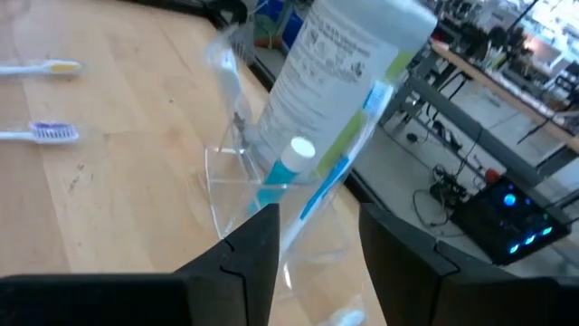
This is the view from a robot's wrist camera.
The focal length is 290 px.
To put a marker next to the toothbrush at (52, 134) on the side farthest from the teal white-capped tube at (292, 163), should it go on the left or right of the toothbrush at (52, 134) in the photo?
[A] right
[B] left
B
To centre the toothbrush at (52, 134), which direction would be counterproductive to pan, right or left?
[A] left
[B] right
B
